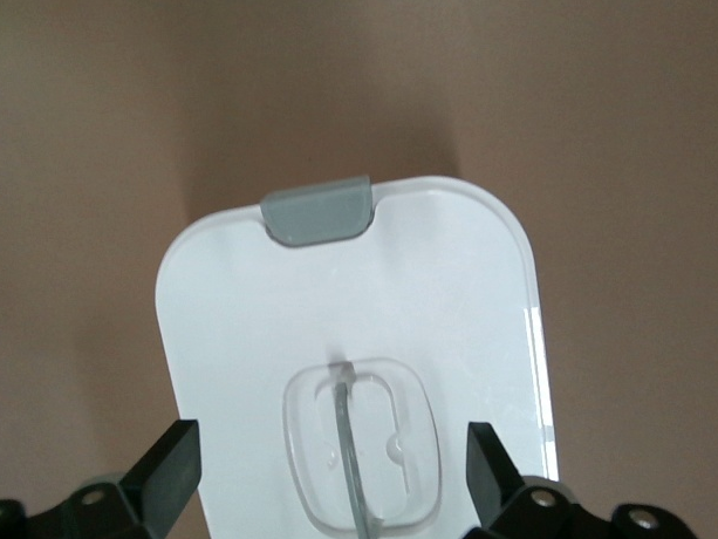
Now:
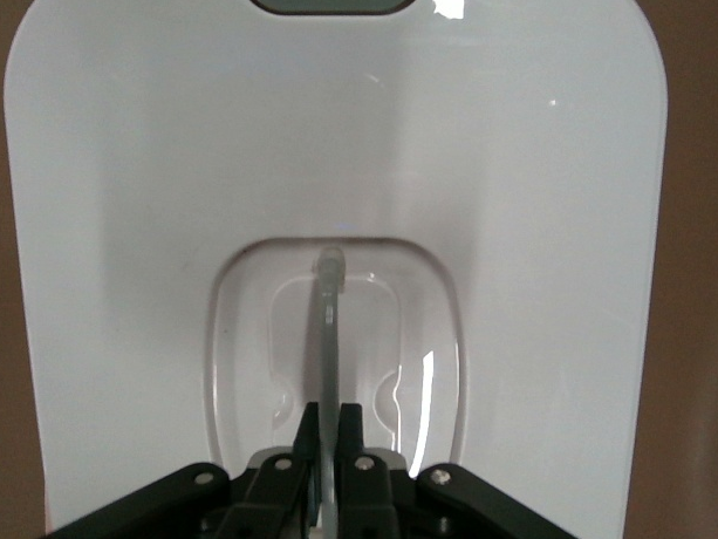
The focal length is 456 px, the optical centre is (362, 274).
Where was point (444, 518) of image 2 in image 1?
on the gripper
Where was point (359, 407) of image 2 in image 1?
moved
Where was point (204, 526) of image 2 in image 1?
on the gripper
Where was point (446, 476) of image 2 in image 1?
on the gripper
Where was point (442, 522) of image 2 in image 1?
on the gripper
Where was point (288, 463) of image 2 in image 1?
on the gripper
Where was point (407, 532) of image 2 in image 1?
on the gripper
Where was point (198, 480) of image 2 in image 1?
on the gripper
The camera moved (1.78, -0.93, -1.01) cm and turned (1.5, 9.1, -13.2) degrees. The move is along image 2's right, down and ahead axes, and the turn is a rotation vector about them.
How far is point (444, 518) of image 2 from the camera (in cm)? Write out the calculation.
In image 1: it moves with the camera, so can't triangulate
Estimated depth: about 10.4 cm
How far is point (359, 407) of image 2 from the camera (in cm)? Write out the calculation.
In image 1: it moved, so can't triangulate
Estimated depth: about 15.9 cm
